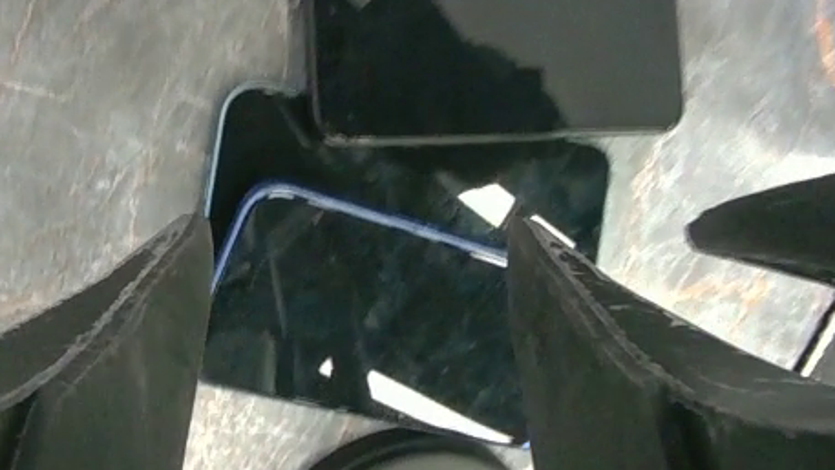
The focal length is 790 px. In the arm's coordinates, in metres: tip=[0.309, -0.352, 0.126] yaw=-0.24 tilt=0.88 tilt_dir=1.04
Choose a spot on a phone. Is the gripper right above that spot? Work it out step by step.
Phone: pixel (488, 35)
Spot straight below the gripper: (256, 181)
Gap right in the image: about 0.083 m
Gap up in the image: about 0.047 m
Image right, in the arm's axes = (cos(yaw), sin(yaw)) = (cos(-0.24), sin(-0.24)) = (0.971, -0.238)
Image up, in the arm's axes = (-sin(yaw), cos(yaw)) = (0.238, 0.971)
Move = gap right * image right + gap up * image up = 0.083 * (0.971, -0.238) + 0.047 * (0.238, 0.971) = (0.092, 0.026) m
Target = tip + move = (0.309, -0.352) + (0.092, 0.026) = (0.401, -0.326) m
Distance to move = sqrt(0.092^2 + 0.026^2) = 0.096 m
Lined up (within 0.02 m)? 0.096 >= 0.02, so no
